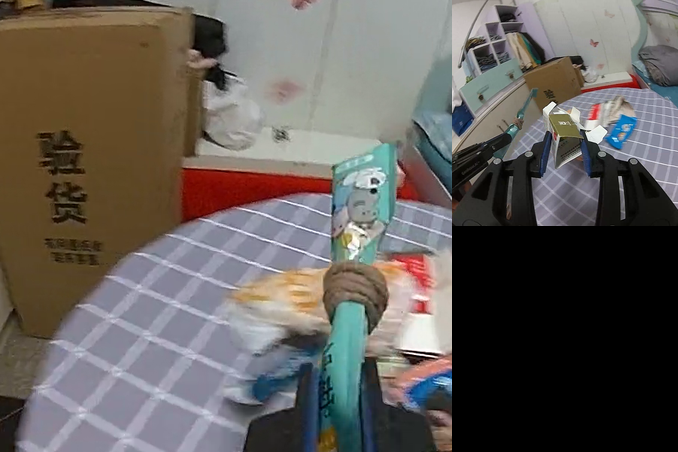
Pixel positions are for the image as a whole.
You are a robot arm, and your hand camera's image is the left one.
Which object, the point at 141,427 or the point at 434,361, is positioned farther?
the point at 434,361

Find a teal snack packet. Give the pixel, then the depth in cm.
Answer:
[342, 385], 11.3 cm

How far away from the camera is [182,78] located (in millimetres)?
1061

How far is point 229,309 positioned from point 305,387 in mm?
226

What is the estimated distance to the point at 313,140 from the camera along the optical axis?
155.3 centimetres

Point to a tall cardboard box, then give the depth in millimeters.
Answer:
[81,156], 949 millimeters

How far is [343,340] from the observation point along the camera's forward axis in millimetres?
125

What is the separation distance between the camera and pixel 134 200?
100.3 centimetres

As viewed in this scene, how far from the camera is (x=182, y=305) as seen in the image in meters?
0.340

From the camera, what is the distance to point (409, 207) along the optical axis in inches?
19.46

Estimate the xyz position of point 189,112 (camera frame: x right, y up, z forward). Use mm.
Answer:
(-113, 321, 1294)

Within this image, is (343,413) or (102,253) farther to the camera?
(102,253)

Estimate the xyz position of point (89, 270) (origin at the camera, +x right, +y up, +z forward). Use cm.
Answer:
(-34.0, -10.4, 110.3)

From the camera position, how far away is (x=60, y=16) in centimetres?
89.3

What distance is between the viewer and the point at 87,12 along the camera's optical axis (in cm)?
92.9

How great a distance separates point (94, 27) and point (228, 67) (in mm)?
791

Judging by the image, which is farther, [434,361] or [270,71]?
[270,71]

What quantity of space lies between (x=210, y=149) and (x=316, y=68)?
480 mm

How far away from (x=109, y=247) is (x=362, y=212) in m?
0.965
